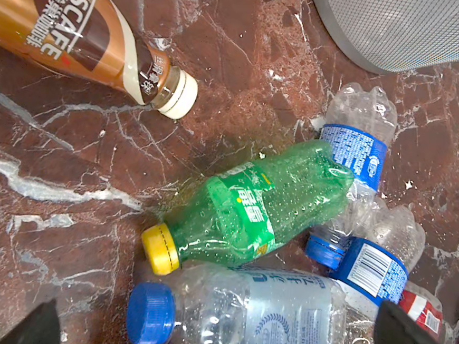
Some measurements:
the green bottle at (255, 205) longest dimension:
0.153 metres
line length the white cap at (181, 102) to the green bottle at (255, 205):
0.082 metres
